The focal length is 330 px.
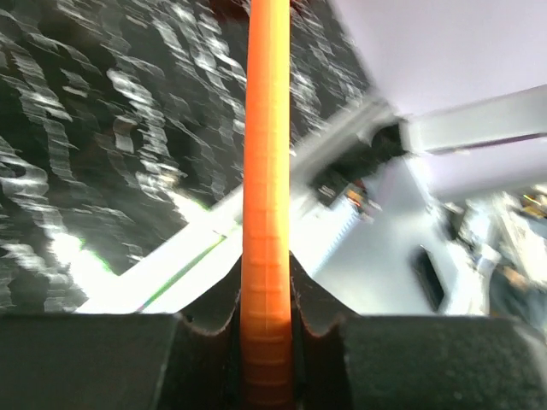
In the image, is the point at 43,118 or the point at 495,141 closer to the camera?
the point at 43,118

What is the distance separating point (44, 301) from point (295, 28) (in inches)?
23.97

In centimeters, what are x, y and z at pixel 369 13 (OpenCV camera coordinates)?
(21.2, -43.6, 73.8)

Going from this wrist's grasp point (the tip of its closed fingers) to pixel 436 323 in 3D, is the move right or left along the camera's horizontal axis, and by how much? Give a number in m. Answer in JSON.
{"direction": "right", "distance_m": 0.018}

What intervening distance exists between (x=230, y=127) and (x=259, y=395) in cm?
45.2

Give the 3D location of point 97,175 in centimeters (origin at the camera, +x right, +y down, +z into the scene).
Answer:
(-19.1, -3.5, 35.7)

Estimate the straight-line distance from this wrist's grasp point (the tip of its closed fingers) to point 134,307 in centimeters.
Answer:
26.8

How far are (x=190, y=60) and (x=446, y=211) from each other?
76.4 centimetres

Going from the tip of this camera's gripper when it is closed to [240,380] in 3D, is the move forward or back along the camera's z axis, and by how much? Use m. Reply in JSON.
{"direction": "back", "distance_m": 0.069}

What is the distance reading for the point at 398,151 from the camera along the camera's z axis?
1.705 ft

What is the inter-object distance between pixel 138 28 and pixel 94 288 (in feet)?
1.067

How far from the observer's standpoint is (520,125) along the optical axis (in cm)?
40.7

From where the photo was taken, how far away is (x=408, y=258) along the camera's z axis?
0.742 metres

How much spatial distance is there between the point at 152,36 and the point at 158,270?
0.999 ft

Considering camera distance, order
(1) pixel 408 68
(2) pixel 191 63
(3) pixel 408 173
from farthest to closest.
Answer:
(3) pixel 408 173 → (1) pixel 408 68 → (2) pixel 191 63

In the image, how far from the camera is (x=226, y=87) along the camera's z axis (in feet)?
1.644

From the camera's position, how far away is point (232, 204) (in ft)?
1.531

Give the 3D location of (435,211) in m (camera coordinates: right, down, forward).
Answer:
(0.426, 0.009, 0.880)

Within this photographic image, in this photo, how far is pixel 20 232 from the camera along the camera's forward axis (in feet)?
0.995

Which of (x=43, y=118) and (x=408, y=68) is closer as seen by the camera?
(x=43, y=118)

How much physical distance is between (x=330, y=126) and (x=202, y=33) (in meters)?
0.290

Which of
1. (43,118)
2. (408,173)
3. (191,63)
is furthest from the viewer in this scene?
(408,173)

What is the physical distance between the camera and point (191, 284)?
1.317 ft

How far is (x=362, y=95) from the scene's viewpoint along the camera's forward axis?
76.4cm

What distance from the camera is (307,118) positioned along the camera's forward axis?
61.1cm

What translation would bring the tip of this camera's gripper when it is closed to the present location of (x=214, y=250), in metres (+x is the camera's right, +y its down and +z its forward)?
(-0.077, 0.036, 0.283)

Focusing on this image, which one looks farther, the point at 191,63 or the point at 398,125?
the point at 398,125
